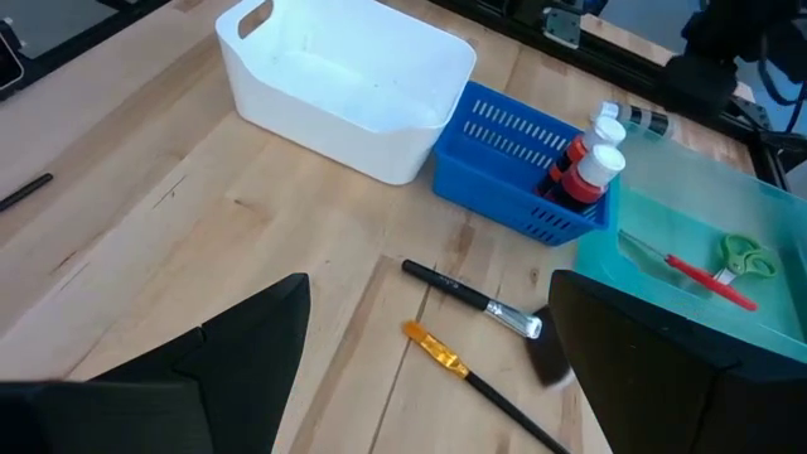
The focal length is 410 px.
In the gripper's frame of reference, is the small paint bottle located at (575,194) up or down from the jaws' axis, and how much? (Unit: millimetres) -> down: 37
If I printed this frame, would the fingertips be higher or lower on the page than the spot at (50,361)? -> higher
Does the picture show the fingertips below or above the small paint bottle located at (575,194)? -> below
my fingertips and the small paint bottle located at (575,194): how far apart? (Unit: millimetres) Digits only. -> 255
